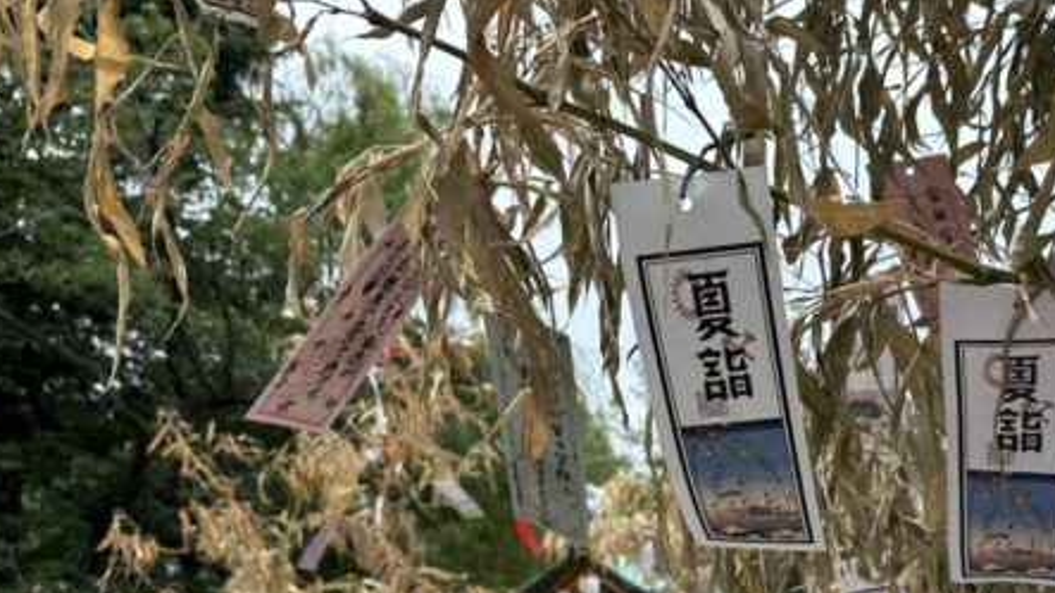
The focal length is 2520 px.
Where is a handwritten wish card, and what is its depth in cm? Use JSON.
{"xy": [720, 356], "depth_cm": 105.1}
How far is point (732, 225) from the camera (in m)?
1.02
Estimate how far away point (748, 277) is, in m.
1.03
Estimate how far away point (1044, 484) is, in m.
1.13
